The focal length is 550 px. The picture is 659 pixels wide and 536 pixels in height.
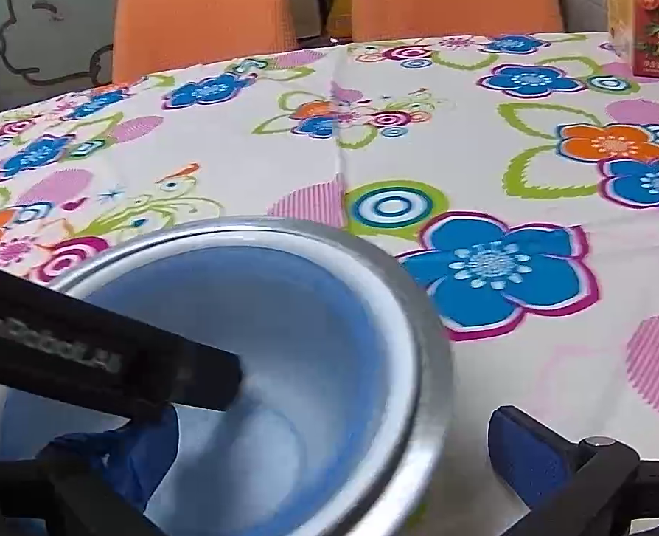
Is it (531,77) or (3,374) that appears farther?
(531,77)

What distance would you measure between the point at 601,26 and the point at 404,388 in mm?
1117

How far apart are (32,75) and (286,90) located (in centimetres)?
150.5

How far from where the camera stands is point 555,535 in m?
0.062

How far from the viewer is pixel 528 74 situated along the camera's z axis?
406 millimetres

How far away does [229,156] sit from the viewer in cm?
34.4

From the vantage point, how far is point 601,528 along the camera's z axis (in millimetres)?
69

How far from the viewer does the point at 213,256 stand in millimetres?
169

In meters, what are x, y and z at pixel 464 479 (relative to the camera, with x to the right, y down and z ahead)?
(0.038, 0.060, 0.144)

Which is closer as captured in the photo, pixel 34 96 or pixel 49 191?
pixel 49 191

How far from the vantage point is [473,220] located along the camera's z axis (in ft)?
0.814

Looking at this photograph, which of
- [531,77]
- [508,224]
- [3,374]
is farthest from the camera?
[531,77]

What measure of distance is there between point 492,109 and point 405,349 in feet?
0.908

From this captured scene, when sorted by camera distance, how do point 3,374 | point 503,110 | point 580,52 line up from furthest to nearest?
point 580,52 → point 503,110 → point 3,374

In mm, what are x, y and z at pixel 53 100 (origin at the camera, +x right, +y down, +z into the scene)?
(-325, -197, 569)

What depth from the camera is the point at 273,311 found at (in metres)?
0.165

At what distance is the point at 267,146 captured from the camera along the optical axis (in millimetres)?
347

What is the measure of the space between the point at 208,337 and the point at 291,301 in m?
0.034

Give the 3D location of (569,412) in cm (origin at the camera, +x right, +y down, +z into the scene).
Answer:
(7.5, 4.5, 15.6)

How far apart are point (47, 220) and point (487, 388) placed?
0.282m

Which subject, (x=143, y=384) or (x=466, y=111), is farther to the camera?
(x=466, y=111)

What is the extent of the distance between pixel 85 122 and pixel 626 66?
0.493 metres

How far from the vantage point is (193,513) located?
5.73 inches
